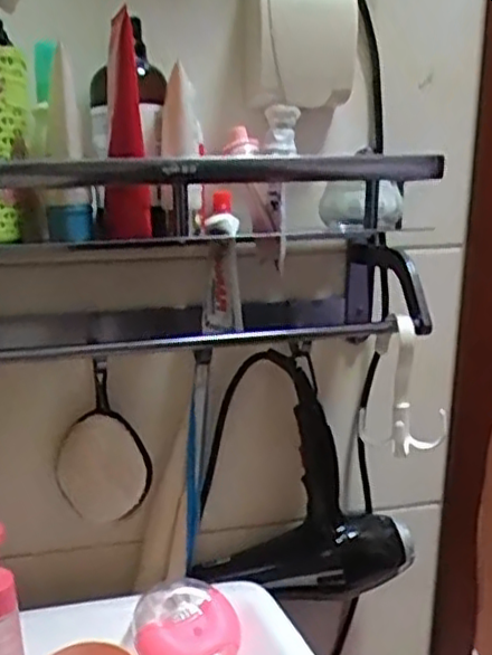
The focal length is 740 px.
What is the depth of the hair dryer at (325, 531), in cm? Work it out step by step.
Endpoints: (290, 355), (290, 598)
Actual span: about 25.9 cm
Span in the image = 598 - 355 = 243 px
Distance = focal length * actual span / span in the image = 740 * 25.9 / 243 = 78.9 cm
